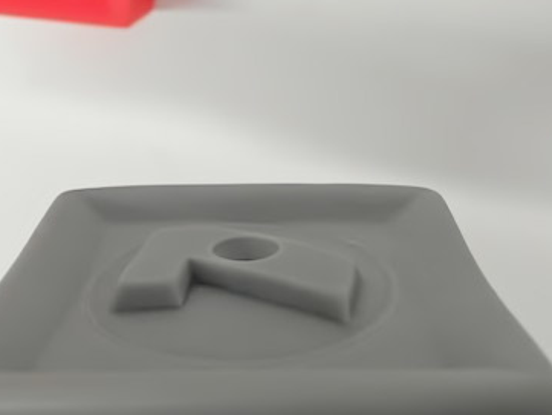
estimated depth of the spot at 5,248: 28.7 centimeters
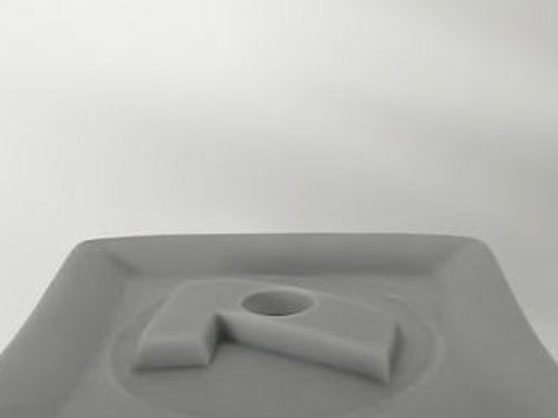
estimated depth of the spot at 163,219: 26.7 centimeters
